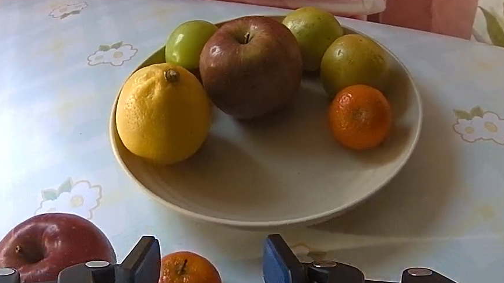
[request] If someone named the wrong side of the lemon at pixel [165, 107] for the orange at pixel [359, 110] from the camera's view, which side would a correction say: left or right?
[reply] right
[request] Asked which side of the red apple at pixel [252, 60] the lemon is on, which answer would be the truth, right or left?
[reply] left
[request] To touch the orange at pixel [359, 110] and then the red apple, should the gripper travel to the left or right?
[reply] left
